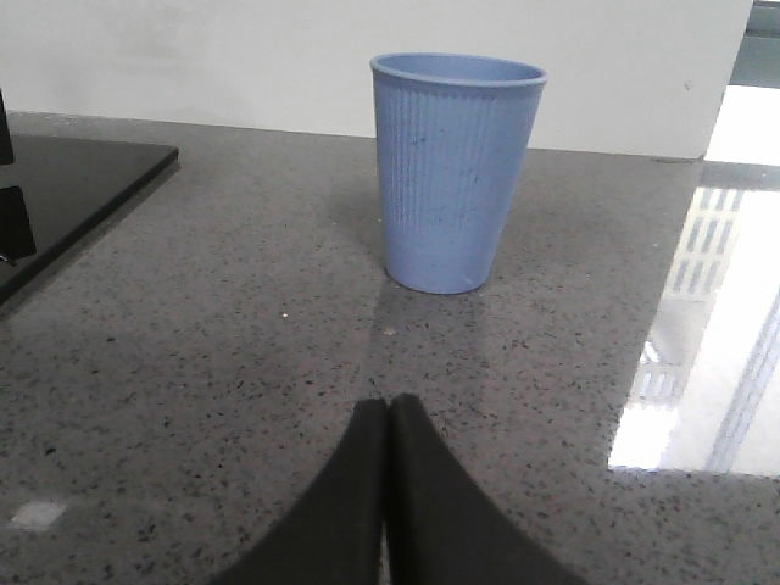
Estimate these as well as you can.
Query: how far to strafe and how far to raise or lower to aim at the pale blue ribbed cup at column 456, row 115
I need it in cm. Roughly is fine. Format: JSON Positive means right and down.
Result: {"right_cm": 3, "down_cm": -5}
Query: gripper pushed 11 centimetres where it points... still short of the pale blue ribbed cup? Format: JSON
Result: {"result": true}
